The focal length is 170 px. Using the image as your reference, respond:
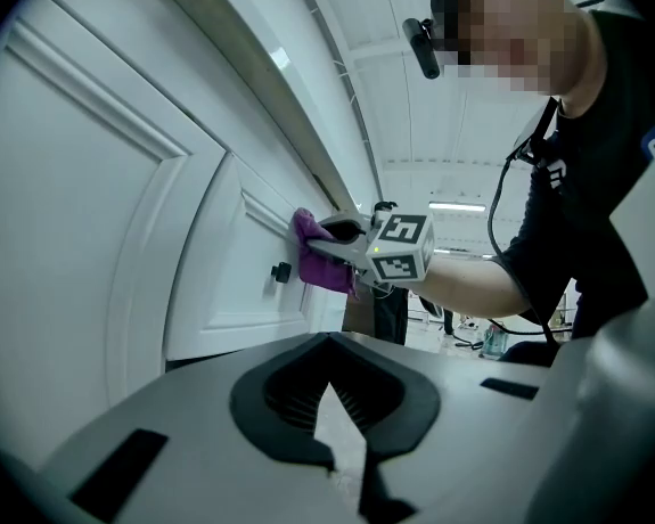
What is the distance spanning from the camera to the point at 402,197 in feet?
12.40

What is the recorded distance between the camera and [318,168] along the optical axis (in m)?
0.29

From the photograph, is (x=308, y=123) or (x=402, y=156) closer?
(x=308, y=123)

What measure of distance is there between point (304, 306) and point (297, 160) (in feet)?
0.93

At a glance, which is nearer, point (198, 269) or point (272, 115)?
point (198, 269)

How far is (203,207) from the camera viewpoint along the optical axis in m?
0.14

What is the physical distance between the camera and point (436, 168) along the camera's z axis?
98.94 inches

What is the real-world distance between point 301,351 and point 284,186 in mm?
234

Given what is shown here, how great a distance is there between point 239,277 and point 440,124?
3114 mm

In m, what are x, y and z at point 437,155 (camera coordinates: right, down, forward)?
(1.938, -1.843, 2.368)

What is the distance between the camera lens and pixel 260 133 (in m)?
0.18

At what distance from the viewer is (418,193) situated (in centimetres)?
345.9

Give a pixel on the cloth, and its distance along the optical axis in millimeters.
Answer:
(319,263), 298 millimeters

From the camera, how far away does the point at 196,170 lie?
124 mm

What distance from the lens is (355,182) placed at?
6.724ft

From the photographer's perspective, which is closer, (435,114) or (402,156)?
(435,114)

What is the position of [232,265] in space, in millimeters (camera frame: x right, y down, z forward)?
(-108, 5, 183)

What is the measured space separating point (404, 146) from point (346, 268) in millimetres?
3154

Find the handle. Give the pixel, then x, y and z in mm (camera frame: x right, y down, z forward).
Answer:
(280, 271), at (-68, 14, 244)
